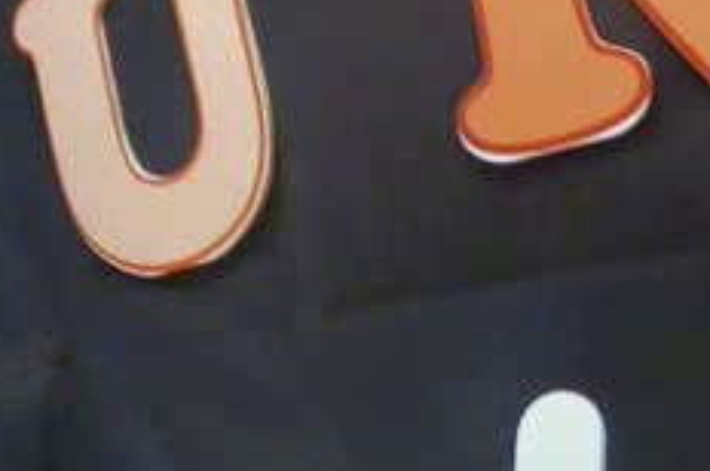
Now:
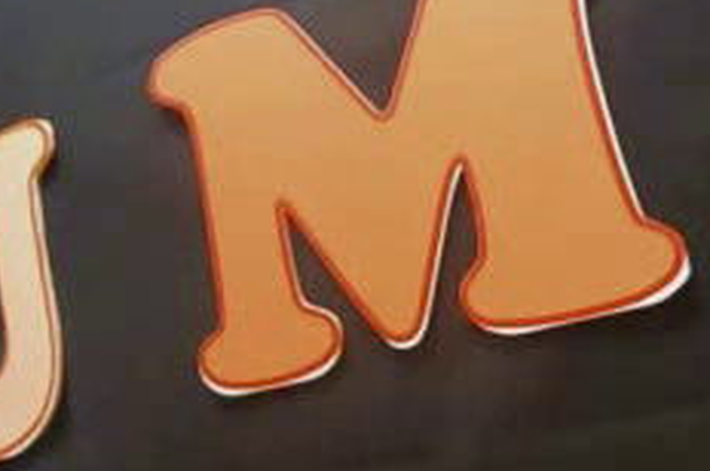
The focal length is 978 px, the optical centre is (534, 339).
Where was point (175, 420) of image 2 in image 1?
[426, 200]
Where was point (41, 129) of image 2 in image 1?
out of view
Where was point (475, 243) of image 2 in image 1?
out of view
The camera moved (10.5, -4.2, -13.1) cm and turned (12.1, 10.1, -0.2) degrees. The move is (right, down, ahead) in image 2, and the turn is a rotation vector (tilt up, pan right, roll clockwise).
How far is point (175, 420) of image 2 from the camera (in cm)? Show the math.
Same point in image 1: (426, 200)
Lens distortion: too large to triangulate
Depth ≈ 71.4 cm
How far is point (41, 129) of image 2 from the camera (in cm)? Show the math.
Same point in image 1: out of view, so can't triangulate
Depth ≈ 76.1 cm
